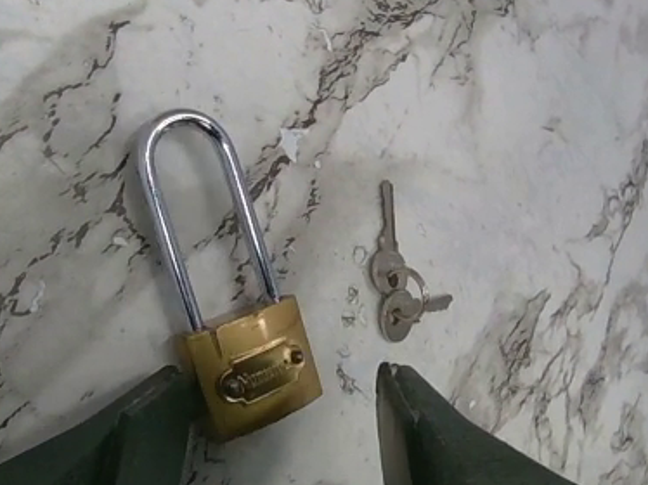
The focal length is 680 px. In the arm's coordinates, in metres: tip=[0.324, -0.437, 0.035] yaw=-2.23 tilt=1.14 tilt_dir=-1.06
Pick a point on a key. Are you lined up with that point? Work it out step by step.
Key: at (385, 264)
Going straight down, the gripper lands at: (262, 379)
Gap right in the picture ~ 0.050 m
Gap up in the picture ~ 0.033 m
Picture right, in the arm's axes = (cos(yaw), sin(yaw)) = (cos(-2.23), sin(-2.23)) = (-0.612, -0.790)
Picture up, in the arm's axes = (-sin(yaw), cos(yaw)) = (0.790, -0.612)
Move = gap right * picture right + gap up * picture up = 0.050 * (-0.612, -0.790) + 0.033 * (0.790, -0.612) = (-0.005, -0.060) m
New position = tip + move = (0.324, -0.437) + (-0.005, -0.060) = (0.319, -0.497) m
Distance to move = sqrt((-0.005)**2 + (-0.060)**2) = 0.060 m
Lined up (within 0.02 m)? 0.060 >= 0.02, so no
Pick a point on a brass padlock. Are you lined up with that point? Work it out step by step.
Brass padlock: at (250, 359)
Going straight down, the gripper lands at: (262, 379)
Gap right in the picture ~ -0.004 m
Gap up in the picture ~ 0.005 m
Picture right, in the arm's axes = (cos(yaw), sin(yaw)) = (cos(-2.23), sin(-2.23)) = (-0.612, -0.790)
Picture up, in the arm's axes = (-sin(yaw), cos(yaw)) = (0.790, -0.612)
Move = gap right * picture right + gap up * picture up = -0.004 * (-0.612, -0.790) + 0.005 * (0.790, -0.612) = (0.006, 0.000) m
New position = tip + move = (0.324, -0.437) + (0.006, 0.000) = (0.330, -0.437) m
Distance to move = sqrt(0.006**2 + 0.000**2) = 0.006 m
Lined up (within 0.02 m)? 0.006 < 0.02, so yes
